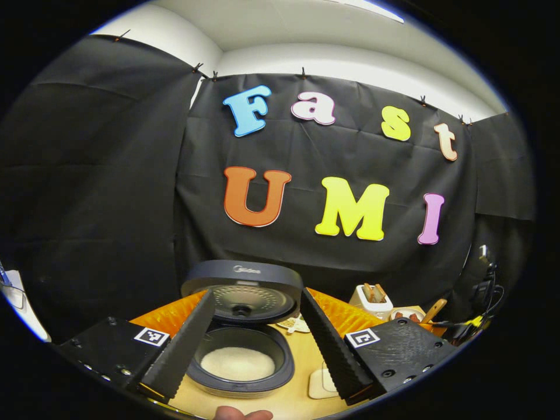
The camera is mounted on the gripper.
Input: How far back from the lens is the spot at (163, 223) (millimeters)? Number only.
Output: 778
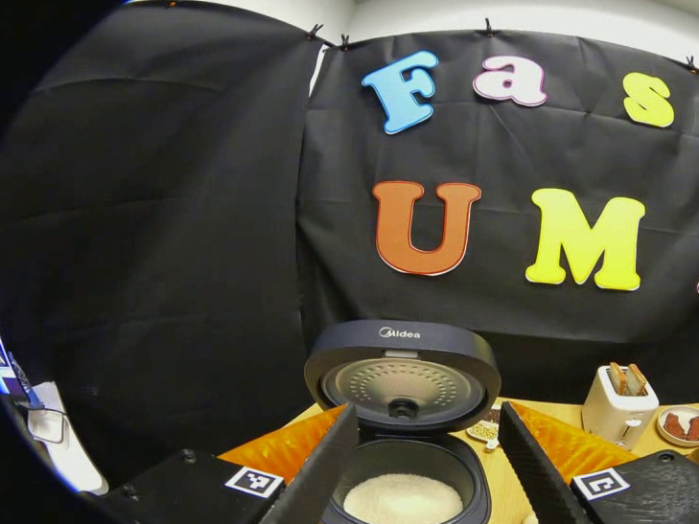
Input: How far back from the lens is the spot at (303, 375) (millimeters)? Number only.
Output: 1015
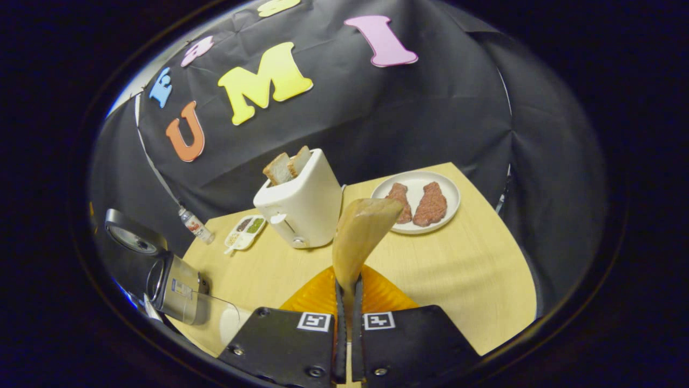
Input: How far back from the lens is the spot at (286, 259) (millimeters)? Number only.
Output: 355
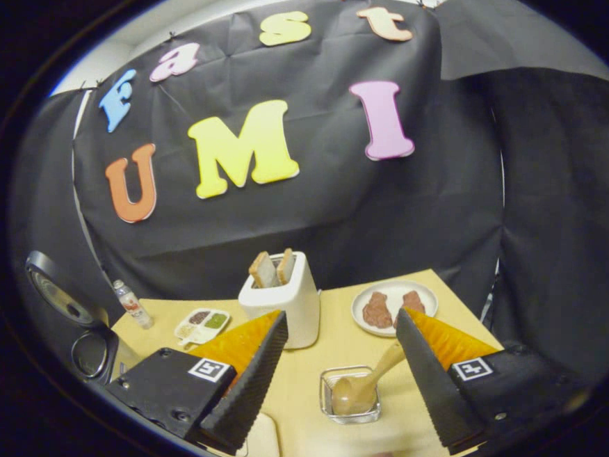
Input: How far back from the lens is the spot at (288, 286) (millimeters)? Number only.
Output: 408
